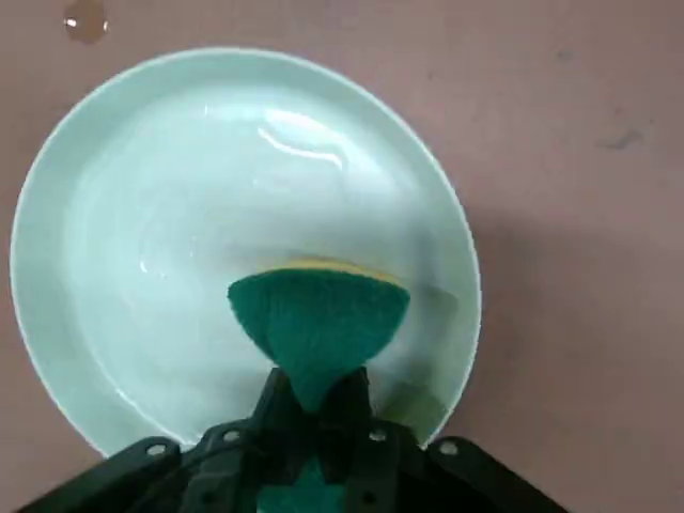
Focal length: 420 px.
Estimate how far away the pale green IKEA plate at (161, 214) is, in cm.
16.1
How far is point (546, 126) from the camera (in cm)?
14.8
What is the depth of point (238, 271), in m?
0.172
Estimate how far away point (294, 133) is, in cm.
15.6
